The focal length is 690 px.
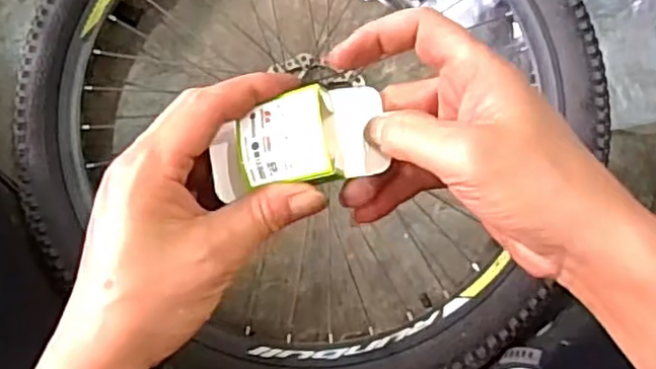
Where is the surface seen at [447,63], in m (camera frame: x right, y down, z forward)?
(0.056, -0.057, 0.317)

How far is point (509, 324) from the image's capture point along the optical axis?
0.73 metres

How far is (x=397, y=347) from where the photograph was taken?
744 mm

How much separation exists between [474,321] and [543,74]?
0.940ft

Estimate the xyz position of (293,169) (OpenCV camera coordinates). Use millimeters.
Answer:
(-16, -7, 324)

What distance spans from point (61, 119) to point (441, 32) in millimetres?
575

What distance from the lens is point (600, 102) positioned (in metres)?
0.75

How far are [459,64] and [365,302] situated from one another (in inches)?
21.06

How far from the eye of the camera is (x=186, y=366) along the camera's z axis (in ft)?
2.40

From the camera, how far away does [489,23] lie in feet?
2.79

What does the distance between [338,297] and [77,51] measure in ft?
1.36

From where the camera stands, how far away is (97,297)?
0.30 metres

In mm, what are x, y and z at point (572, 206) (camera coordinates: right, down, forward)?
(101, 9, 287)

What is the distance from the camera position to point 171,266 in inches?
11.68

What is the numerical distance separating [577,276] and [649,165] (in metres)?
0.61

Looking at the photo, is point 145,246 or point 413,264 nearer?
point 145,246

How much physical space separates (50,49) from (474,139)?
0.62 metres

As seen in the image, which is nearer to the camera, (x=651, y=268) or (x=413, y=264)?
(x=651, y=268)

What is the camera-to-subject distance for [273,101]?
1.083 feet

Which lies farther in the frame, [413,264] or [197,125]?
[413,264]

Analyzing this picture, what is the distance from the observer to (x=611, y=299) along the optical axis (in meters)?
0.30
